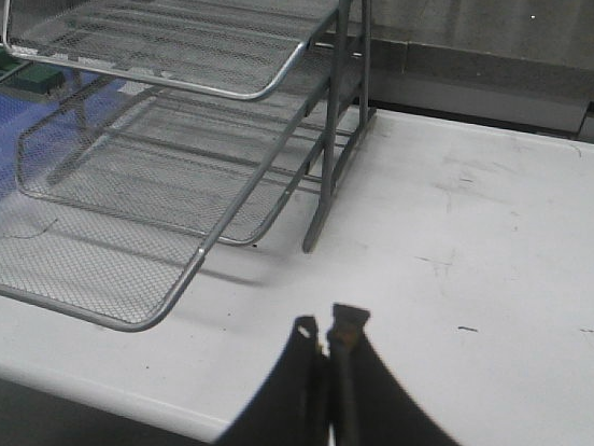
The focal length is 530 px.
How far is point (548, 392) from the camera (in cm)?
38.0
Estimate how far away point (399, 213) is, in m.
0.538
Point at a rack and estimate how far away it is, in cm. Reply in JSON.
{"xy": [191, 130], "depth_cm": 62.2}
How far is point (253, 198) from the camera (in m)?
0.539
